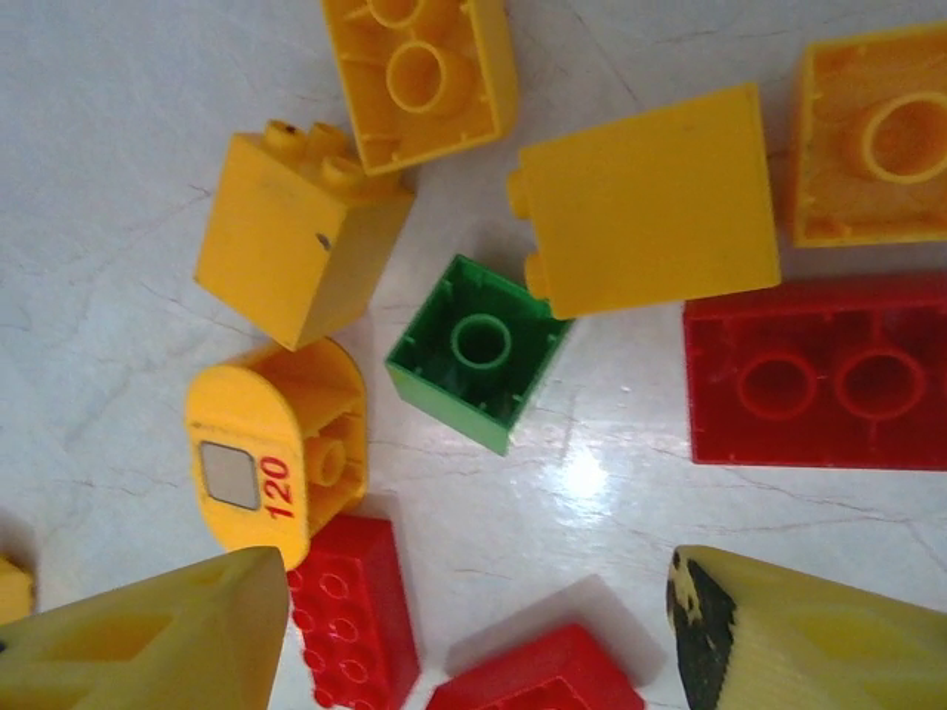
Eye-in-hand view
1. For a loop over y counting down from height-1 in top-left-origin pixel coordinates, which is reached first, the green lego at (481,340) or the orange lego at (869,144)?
the green lego
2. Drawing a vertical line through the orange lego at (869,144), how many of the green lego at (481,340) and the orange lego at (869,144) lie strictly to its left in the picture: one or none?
one
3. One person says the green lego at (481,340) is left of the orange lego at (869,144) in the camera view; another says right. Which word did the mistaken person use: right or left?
right
